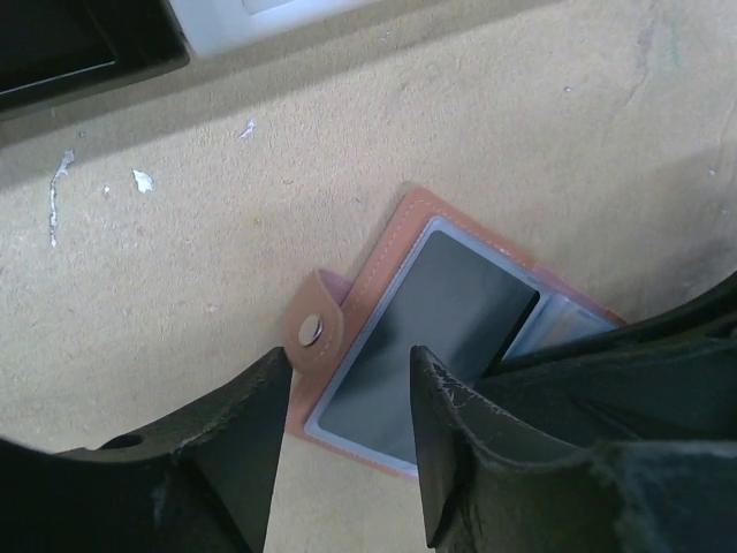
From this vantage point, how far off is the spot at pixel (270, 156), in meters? It's roughly 0.147 m from the lens.
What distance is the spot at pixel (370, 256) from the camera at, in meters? 0.163 m or so.
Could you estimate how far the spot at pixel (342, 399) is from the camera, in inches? Around 6.7 in.
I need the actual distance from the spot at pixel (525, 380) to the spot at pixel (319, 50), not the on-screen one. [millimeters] It's about 127 mm.
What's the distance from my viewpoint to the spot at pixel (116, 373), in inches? 6.0 in, roughly.
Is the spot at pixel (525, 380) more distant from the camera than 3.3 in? Yep
